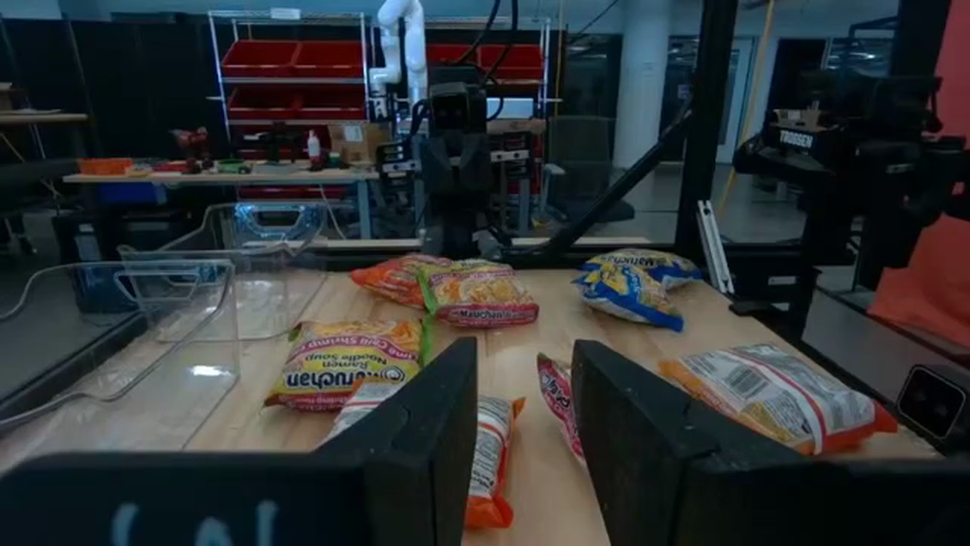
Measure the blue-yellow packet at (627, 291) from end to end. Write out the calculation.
Real size ≈ 11.3 cm
Opposite edges: (582, 277), (673, 307)
Size in the image = √((673 − 582)² + (307 − 277)²) = 96 px
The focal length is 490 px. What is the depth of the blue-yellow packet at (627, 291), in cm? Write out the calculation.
Distance from the camera = focal length × real size ÷ size in the image = 490 × 11.3 ÷ 96 = 57.7 cm
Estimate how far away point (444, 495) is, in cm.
6.6
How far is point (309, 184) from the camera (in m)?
2.962
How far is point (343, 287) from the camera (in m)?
0.690
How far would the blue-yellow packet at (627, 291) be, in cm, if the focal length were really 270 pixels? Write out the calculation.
Distance from the camera = focal length × real size ÷ size in the image = 270 × 11.3 ÷ 96 = 31.8 cm
